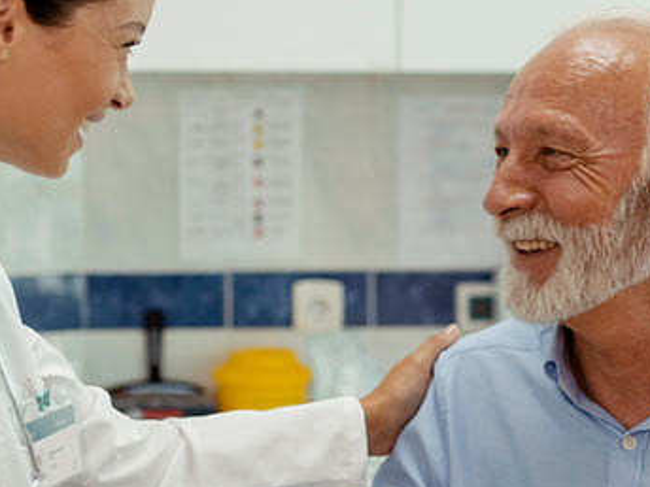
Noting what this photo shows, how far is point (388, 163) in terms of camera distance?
3815 mm

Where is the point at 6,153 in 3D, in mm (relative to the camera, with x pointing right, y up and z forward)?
(-264, 74, 1705)

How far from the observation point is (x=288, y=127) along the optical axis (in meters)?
3.78

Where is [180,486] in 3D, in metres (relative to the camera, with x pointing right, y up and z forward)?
(-0.14, -0.24, 2.02)

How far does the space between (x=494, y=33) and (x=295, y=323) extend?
2.34 feet

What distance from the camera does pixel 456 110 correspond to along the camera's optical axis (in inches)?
150

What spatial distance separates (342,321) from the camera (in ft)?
12.5

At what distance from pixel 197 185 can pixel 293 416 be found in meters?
1.74

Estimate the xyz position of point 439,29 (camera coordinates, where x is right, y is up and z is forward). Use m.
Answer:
(0.19, 0.35, 3.40)

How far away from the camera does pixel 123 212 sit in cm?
374

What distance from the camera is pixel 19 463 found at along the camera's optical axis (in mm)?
1600

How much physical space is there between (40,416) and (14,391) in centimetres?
4

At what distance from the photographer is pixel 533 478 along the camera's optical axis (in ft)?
6.12

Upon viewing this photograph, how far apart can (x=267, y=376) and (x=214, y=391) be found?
13 cm

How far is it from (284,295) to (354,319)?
5.5 inches

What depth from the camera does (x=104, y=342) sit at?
374 centimetres

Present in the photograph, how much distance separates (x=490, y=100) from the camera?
382 centimetres

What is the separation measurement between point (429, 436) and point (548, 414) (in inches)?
5.6
